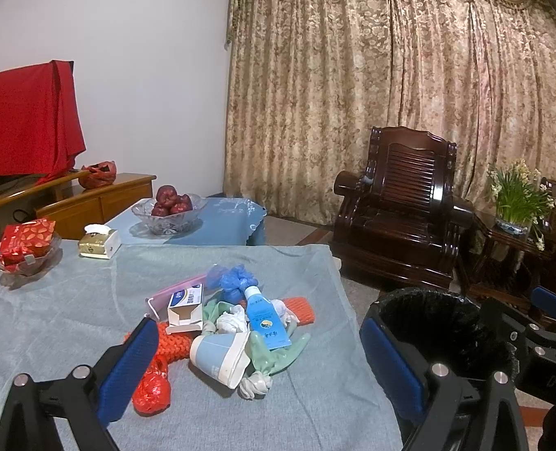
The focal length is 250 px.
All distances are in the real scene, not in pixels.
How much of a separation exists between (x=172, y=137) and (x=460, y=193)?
8.078 feet

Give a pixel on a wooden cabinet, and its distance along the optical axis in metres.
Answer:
(68,205), 0.979 metres

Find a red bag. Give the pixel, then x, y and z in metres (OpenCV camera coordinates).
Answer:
[152, 389], at (-0.149, 0.196, 0.227)

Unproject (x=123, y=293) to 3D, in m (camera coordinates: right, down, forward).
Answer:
(-0.331, 0.142, 0.449)

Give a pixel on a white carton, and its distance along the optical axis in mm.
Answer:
[185, 311], 343 mm

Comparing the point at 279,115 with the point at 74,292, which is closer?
the point at 74,292

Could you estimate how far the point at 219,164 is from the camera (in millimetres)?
2636

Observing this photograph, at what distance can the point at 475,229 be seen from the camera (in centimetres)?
152.9

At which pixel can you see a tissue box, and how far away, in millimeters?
(99, 242), 567 millimeters

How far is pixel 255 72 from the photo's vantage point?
2.221 meters

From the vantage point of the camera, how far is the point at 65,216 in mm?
967

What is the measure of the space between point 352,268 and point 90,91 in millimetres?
2200

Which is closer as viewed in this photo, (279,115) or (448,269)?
(448,269)

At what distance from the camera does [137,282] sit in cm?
49.3

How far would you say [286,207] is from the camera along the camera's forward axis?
249.6 cm

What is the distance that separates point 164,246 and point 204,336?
39.6 centimetres

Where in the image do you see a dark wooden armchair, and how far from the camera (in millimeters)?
[400,221], 1523 millimeters

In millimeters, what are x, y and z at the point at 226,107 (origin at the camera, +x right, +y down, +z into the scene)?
(-536, -1303, 2493)

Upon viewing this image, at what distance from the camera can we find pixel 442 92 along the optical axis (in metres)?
1.487

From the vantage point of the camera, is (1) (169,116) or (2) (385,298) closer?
(2) (385,298)

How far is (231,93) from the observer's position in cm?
243.2

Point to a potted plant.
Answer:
[514,201]

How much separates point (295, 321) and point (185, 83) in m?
2.329
